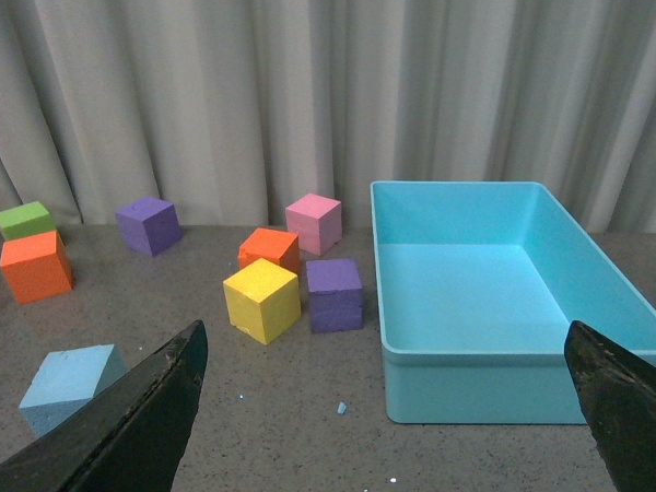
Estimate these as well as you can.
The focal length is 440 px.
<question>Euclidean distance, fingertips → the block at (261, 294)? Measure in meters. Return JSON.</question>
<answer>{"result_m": 0.363}</answer>
